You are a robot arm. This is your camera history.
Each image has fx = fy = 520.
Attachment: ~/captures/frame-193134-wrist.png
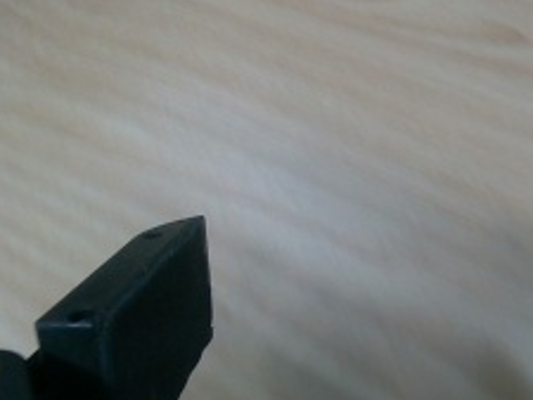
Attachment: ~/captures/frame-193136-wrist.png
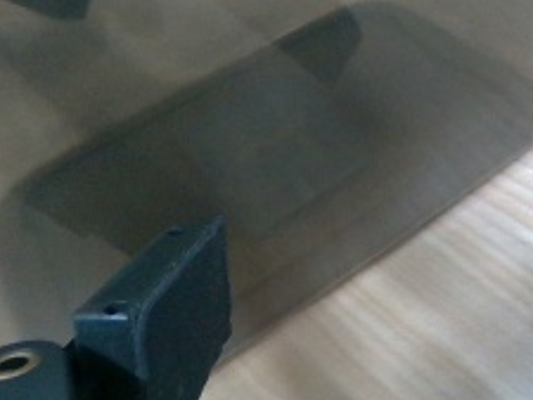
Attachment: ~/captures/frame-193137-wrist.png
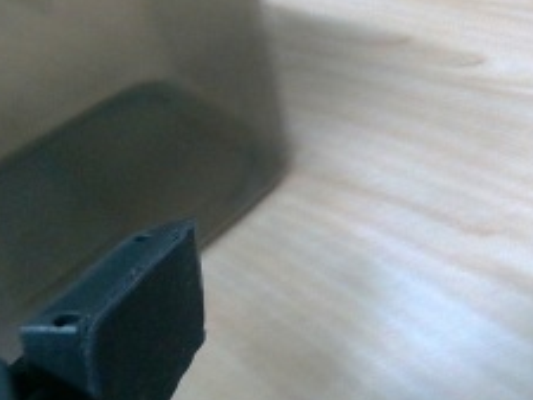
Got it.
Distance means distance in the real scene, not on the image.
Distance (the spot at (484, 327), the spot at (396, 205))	5.8 cm
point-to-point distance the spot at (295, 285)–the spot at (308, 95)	10.7 cm
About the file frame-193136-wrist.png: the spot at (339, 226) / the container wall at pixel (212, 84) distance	5.7 cm
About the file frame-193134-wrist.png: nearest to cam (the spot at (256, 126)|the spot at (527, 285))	The spot at (527, 285)
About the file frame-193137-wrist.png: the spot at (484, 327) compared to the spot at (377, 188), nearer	The spot at (484, 327)
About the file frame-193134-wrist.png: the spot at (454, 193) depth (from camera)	13.6 cm
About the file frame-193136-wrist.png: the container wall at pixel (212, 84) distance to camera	10.5 cm
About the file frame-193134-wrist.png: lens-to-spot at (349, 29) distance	17.5 cm
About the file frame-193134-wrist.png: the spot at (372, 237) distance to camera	13.3 cm
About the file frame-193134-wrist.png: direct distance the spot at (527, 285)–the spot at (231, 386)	7.6 cm
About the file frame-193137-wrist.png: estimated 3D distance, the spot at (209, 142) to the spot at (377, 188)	8.2 cm
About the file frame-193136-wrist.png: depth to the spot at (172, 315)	7.6 cm
